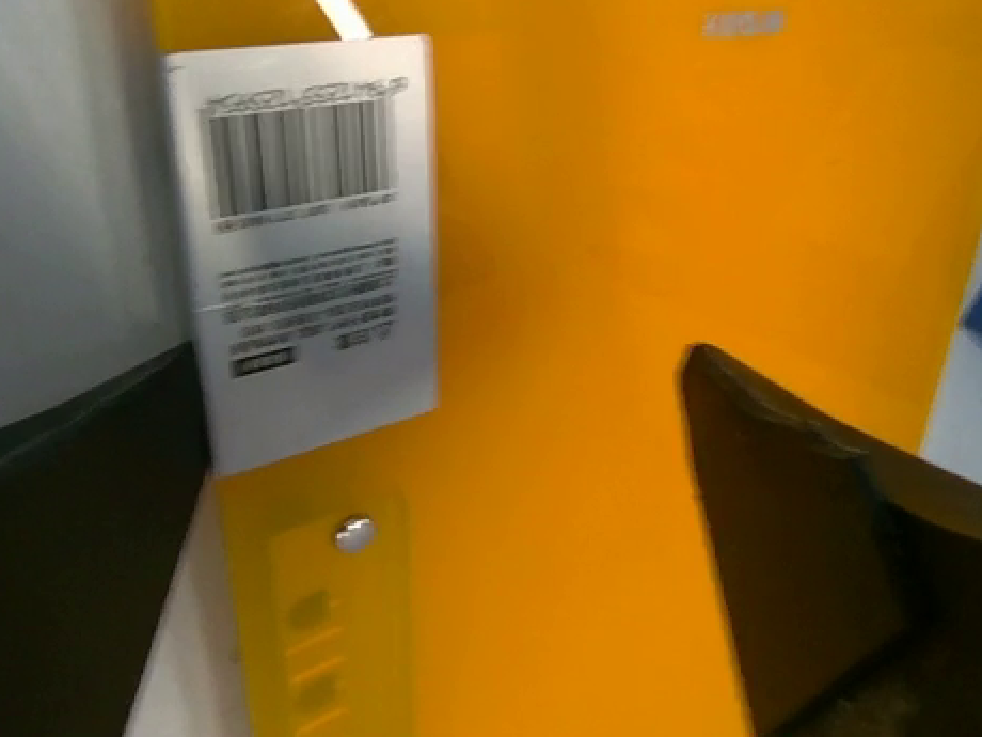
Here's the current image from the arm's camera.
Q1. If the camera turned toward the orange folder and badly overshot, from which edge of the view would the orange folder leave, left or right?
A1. left

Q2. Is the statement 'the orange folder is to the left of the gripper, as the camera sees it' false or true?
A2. false

